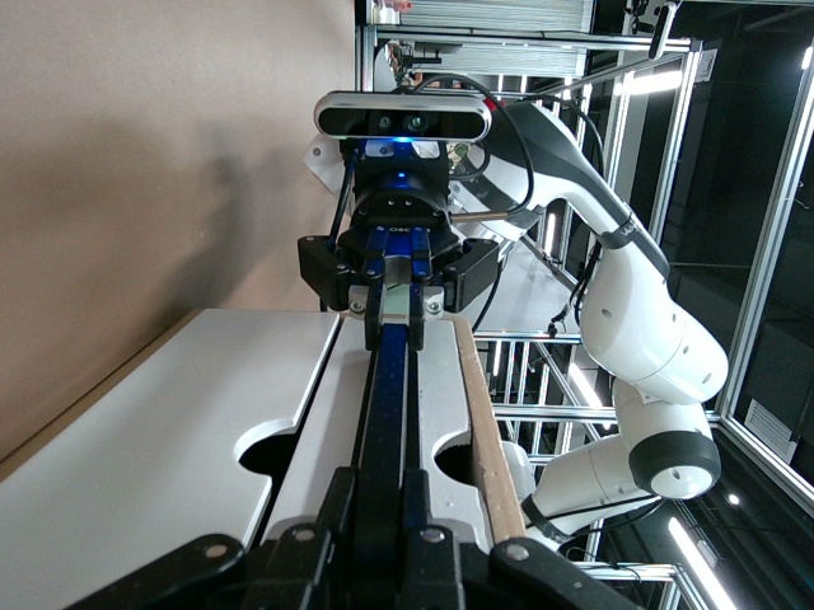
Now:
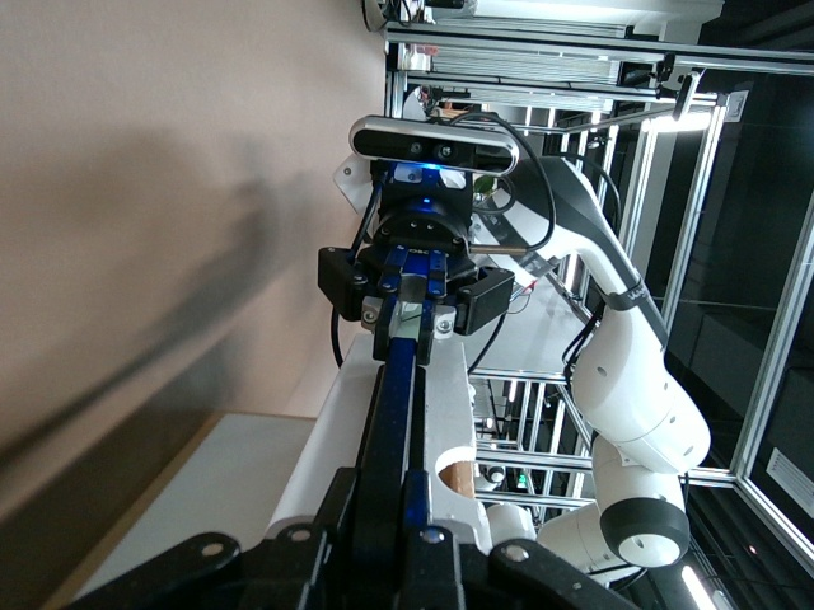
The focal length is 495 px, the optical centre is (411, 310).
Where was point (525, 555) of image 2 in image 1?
on the gripper
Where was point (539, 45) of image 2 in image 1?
out of view
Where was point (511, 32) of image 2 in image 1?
out of view
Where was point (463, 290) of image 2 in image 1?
moved
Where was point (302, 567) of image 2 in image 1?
on the gripper
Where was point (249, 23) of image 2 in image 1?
out of view
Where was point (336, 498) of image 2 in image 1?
on the gripper
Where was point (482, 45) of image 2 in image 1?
out of view
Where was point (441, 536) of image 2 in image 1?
on the gripper
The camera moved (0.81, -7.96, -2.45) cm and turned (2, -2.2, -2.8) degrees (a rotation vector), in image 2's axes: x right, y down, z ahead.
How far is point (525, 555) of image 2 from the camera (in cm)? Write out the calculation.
Same point in image 1: it moves with the camera, so can't triangulate
Estimated depth ≈ 10.7 cm
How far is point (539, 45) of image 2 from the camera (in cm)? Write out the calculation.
Same point in image 1: out of view, so can't triangulate
Estimated depth ≈ 121.4 cm
